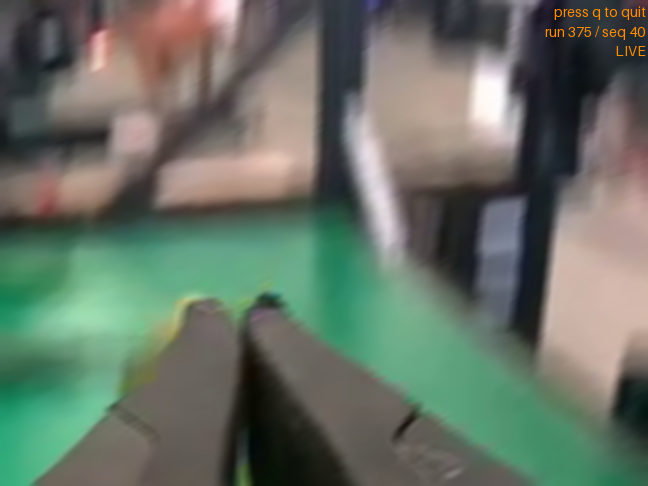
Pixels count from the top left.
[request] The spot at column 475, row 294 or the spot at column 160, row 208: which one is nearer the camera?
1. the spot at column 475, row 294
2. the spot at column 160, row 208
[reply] 2. the spot at column 160, row 208
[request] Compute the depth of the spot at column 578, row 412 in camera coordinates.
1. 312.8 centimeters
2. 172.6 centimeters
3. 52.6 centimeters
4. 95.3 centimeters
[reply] 3. 52.6 centimeters
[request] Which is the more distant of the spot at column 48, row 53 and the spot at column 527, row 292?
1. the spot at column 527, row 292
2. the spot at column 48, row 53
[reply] 1. the spot at column 527, row 292
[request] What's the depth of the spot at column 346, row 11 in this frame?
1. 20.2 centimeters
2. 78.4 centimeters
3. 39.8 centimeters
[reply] 2. 78.4 centimeters
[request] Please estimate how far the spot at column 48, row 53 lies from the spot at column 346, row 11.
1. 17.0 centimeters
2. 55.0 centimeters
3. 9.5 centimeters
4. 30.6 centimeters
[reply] 4. 30.6 centimeters
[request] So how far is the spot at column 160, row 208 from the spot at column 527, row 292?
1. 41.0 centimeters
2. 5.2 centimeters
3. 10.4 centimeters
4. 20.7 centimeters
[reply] 1. 41.0 centimeters
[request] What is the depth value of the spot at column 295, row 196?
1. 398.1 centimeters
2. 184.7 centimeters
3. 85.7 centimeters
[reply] 3. 85.7 centimeters
